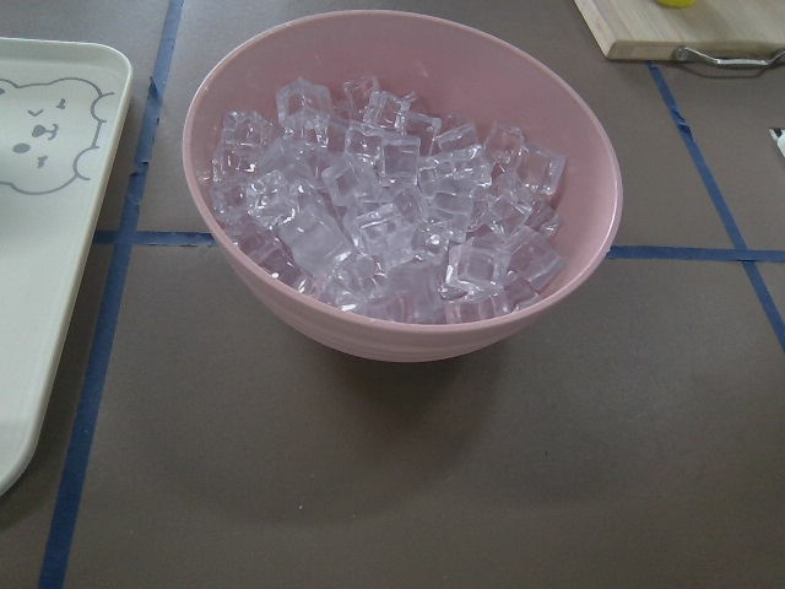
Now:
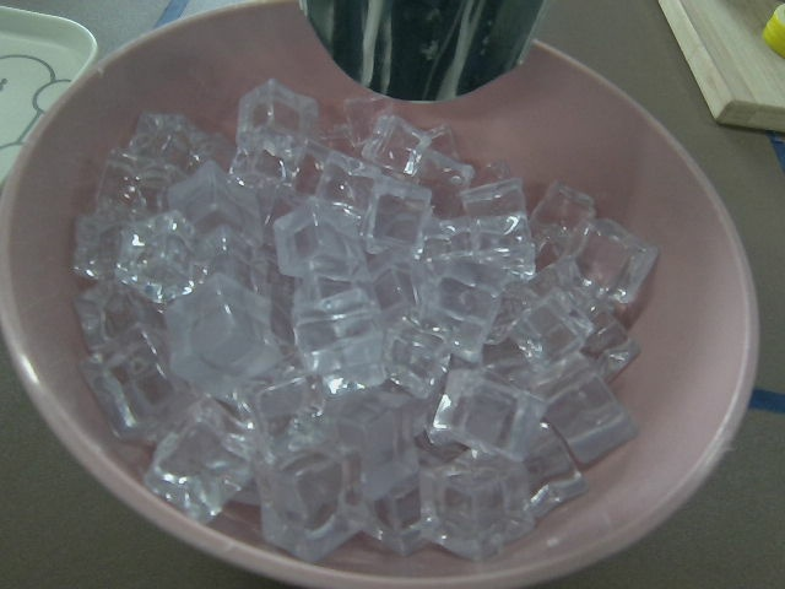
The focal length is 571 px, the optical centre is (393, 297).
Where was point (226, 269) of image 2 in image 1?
[310, 202]
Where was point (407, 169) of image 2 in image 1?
[396, 126]
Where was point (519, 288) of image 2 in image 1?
[483, 194]
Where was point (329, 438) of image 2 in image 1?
[391, 290]
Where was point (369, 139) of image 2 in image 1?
[367, 108]
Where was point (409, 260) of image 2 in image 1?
[411, 185]
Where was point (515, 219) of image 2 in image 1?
[475, 149]
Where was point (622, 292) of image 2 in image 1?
[547, 187]
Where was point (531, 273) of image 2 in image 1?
[489, 182]
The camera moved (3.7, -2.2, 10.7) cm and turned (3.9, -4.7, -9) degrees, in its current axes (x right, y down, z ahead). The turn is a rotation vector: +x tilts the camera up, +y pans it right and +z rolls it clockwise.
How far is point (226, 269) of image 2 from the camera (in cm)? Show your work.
Match in image 1: (310, 202)
Lens distortion: small
Corrected for the turn = (310, 202) rotated by (-3.9, 4.7, 9) degrees = (370, 234)
Disparity in x = 370 - 226 = 144 px
Pixels from centre = 370 - 393 = -23 px
Depth = (focal length * move right - pixels from centre * move ahead) / disparity = (571 * 3.7 - (-23) * 10.7) / 144 = (2112.7 - (-246.1)) / 144 = 2358.8 / 144 = 16.4 cm
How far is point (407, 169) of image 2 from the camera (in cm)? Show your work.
Match in image 1: (396, 126)
Lens distortion: small
Corrected for the turn = (396, 126) rotated by (-3.9, 4.7, 9) degrees = (466, 173)
Disparity in x = 466 - 407 = 59 px
Pixels from centre = 466 - 393 = 73 px
Depth = (focal length * move right - pixels from centre * move ahead) / disparity = (571 * 3.7 - 73 * 10.7) / 59 = (2112.7 - 781.1) / 59 = 1331.6 / 59 = 22.6 cm
